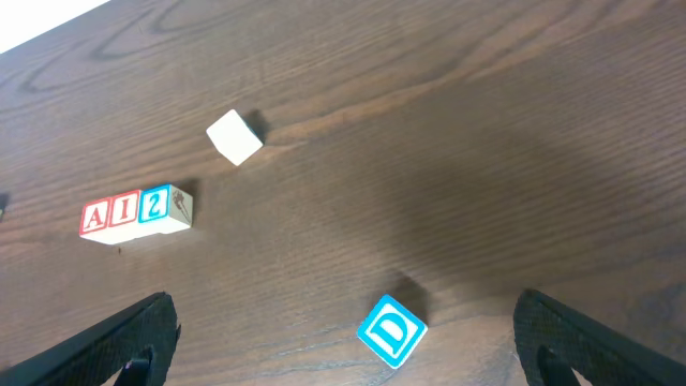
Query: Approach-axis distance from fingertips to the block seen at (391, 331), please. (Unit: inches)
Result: Roughly 3.0in.
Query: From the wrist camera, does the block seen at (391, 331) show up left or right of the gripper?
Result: Right, judging by the image.
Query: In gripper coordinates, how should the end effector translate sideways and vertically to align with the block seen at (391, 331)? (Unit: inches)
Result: Move 1.2in right and 3.3in down.
